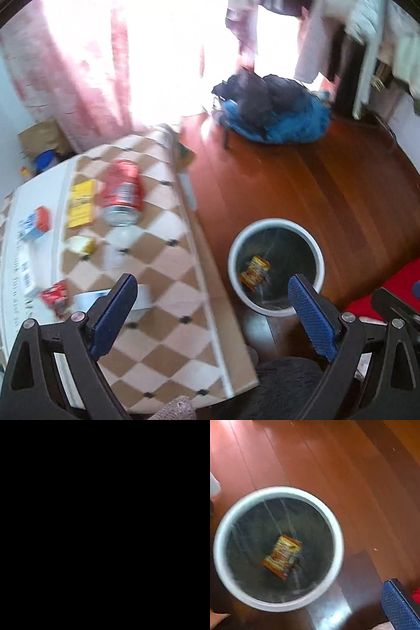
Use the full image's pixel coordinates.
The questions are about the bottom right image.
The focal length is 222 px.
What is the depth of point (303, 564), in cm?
62.7
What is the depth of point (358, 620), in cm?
58.6
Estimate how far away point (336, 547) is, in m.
0.40
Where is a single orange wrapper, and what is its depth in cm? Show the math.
Location: (283, 556)
Endpoints: (273, 573), (296, 540)
Size in pixels = √((296 - 273)² + (573 - 540)²) = 40 px
Physical size ≈ 11.5 cm
Distance from the camera = focal length · physical size / size in pixels = 222 · 11.5 / 40 = 63.8 cm
